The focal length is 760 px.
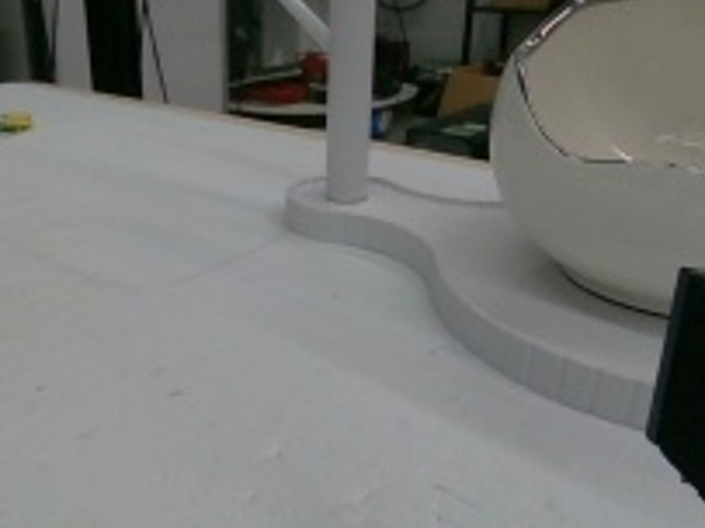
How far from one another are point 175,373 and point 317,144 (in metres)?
0.29

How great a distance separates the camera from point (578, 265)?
0.878 ft

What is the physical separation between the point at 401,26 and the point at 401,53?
52.7 centimetres

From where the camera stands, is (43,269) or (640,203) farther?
(43,269)

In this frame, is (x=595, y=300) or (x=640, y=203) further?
(x=595, y=300)

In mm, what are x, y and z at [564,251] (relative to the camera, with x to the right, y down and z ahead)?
(68, -4, 267)

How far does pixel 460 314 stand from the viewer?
0.888 feet

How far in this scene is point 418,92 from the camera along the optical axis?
320.8cm

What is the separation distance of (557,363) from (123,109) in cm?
46.5

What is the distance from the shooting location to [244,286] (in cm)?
30.4

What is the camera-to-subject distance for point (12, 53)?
2.14 m

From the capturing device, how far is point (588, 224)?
247 millimetres

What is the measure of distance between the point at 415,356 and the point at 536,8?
3131 millimetres

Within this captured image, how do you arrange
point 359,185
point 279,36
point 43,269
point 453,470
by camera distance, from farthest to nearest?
point 279,36 > point 359,185 > point 43,269 > point 453,470

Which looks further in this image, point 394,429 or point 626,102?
point 626,102

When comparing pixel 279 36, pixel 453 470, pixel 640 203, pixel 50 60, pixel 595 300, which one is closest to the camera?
pixel 453 470

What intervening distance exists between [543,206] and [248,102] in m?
2.85

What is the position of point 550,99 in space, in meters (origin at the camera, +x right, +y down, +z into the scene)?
(0.072, -0.062, 0.303)

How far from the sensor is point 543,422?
231 mm

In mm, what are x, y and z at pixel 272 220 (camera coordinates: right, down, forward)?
(-40, -22, 374)

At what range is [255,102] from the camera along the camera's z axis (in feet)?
9.85

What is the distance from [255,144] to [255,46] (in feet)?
9.58

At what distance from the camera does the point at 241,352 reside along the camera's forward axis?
25.7 centimetres
